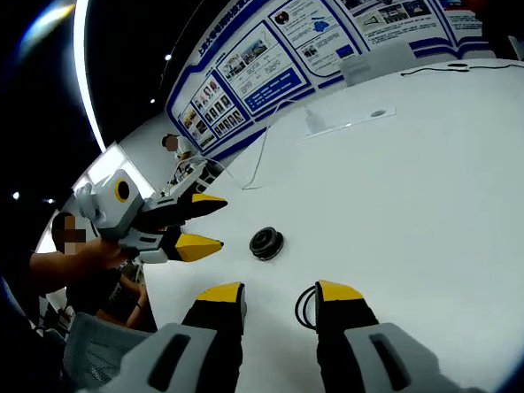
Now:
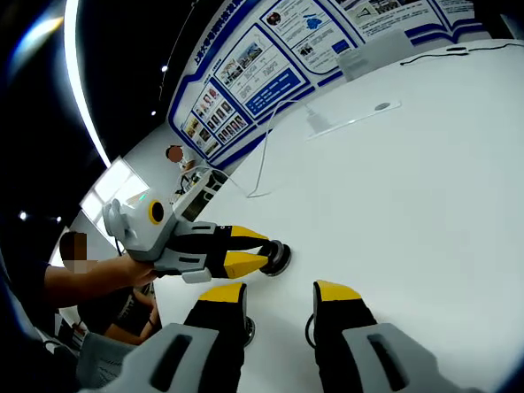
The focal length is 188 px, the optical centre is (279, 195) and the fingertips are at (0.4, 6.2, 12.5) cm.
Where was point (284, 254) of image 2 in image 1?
[277, 241]
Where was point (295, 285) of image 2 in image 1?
[286, 269]
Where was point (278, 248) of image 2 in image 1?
[272, 234]
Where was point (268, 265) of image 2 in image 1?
[260, 250]
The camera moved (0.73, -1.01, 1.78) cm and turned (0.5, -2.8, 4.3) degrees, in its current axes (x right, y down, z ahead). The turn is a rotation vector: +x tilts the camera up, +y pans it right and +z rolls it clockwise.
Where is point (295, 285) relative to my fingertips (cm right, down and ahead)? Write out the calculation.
Same point in image 1: (286, 269)
Lens distortion: too large to triangulate
Depth by eye ~ 17.3 cm
Right of the camera ~ 1.5 cm
Down from the camera ~ 9.0 cm
From the fingertips = (right, down, depth) - fingertips = (1.5, 9.0, 17.3) - (0.4, 6.2, 12.5) = (1.1, 2.8, 4.8) cm
Would closing now pinch that exact spot? no
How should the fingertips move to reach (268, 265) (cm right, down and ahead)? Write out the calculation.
Same point in image 1: (260, 250)
Lens distortion: too large to triangulate
Depth by eye ~ 19.7 cm
Right of the camera ~ -1.2 cm
Down from the camera ~ 7.7 cm
From the fingertips = (right, down, depth) - fingertips = (-1.2, 7.7, 19.7) - (0.4, 6.2, 12.5) = (-1.6, 1.5, 7.2) cm
Would closing now pinch that exact spot? no
